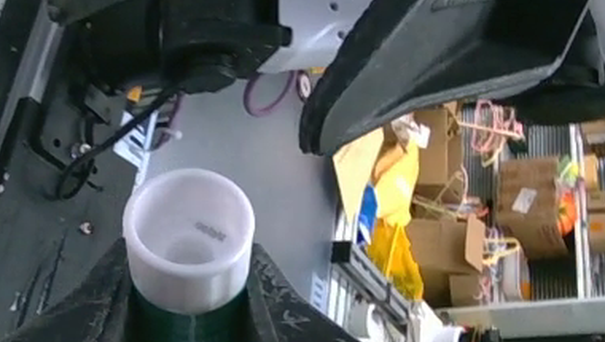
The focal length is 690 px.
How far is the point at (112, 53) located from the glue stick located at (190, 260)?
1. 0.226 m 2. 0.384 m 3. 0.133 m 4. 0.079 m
2

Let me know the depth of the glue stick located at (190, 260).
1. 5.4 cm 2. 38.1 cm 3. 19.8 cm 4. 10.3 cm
4

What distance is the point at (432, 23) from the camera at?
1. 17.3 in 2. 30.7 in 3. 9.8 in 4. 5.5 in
4

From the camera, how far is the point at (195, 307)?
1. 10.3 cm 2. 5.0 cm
1

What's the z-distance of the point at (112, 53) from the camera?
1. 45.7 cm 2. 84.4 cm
1

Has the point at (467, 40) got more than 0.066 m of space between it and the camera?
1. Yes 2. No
1

